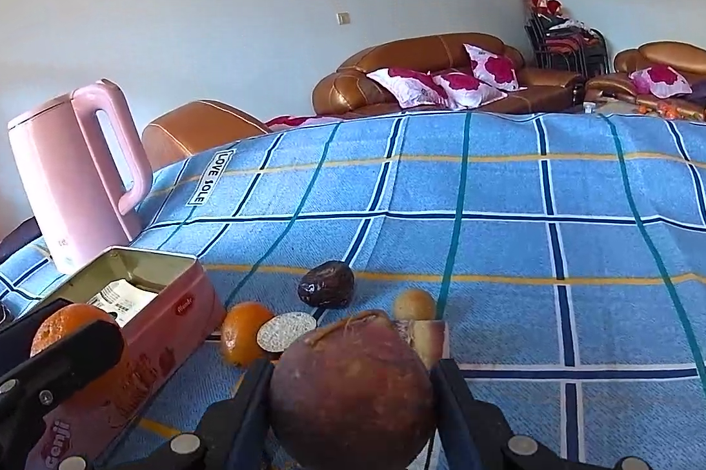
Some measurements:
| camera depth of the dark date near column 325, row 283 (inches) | 10 |
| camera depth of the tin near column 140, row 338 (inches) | 8 |
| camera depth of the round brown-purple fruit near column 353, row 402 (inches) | 4 |
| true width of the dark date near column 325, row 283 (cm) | 4 |
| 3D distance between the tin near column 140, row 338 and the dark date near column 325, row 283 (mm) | 122 |
